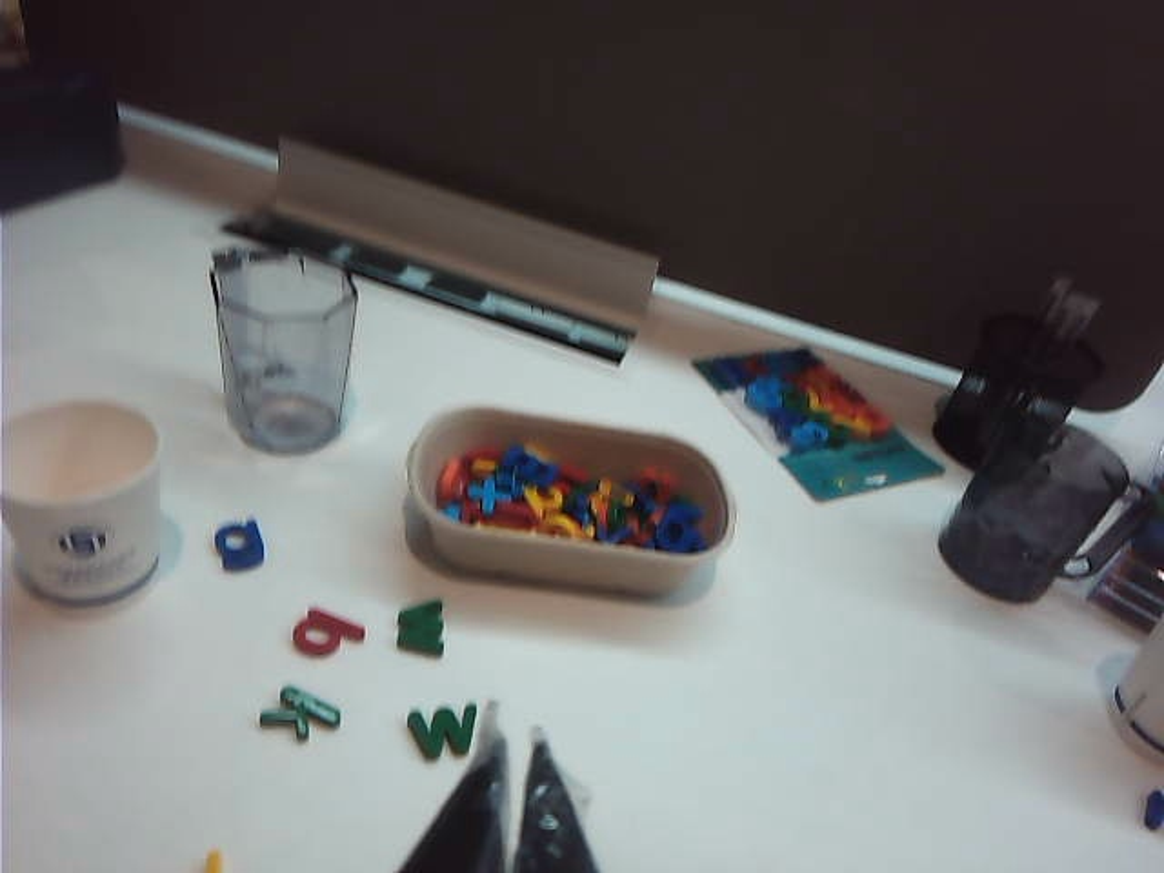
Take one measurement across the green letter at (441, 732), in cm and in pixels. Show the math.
Real span: about 2.7 cm
Opposite edges: (412, 735), (472, 729)
Span in pixels = sqrt((472 - 412)^2 + (735 - 729)^2) = 60 px
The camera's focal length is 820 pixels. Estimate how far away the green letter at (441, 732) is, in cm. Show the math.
Depth = focal length * real span / span in pixels = 820 * 2.7 / 60 = 36.9 cm
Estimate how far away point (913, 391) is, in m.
0.731
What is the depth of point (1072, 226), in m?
0.638
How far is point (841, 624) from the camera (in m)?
0.496
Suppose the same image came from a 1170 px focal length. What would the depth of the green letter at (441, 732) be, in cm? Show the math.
Depth = focal length * real span / span in pixels = 1170 * 2.7 / 60 = 52.6 cm
